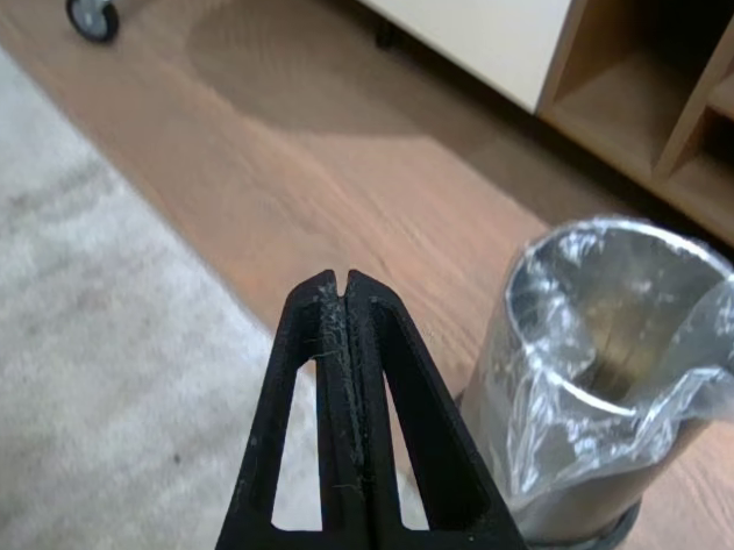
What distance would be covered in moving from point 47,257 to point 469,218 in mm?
600

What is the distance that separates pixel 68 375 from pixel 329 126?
0.586m

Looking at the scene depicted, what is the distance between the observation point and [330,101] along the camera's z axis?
127.5 cm

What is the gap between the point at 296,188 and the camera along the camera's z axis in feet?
3.730

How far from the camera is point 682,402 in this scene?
51.7cm

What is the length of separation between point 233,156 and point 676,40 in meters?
0.658

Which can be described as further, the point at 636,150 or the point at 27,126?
the point at 27,126

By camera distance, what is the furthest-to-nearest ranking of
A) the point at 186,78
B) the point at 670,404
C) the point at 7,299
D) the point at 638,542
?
the point at 186,78 > the point at 7,299 > the point at 638,542 > the point at 670,404

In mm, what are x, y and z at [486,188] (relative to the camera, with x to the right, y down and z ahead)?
(173, -124, 1168)

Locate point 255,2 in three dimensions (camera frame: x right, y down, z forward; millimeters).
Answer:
(-215, -510, 1456)

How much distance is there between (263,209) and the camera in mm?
1106

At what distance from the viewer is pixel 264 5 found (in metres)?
1.452

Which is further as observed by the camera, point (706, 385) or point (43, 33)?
point (43, 33)

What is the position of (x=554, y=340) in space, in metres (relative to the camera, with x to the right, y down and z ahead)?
(0.142, 0.052, 0.603)

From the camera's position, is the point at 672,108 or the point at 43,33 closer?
the point at 672,108

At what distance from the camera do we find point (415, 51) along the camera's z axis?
4.524ft

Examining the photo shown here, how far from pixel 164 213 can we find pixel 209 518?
48.2cm

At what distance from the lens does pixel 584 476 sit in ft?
1.691

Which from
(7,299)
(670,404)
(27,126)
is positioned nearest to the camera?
(670,404)

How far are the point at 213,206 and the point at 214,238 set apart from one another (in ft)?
0.213

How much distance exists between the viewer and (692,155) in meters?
0.995

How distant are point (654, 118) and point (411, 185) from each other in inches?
13.11

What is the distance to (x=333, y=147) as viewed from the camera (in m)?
1.204
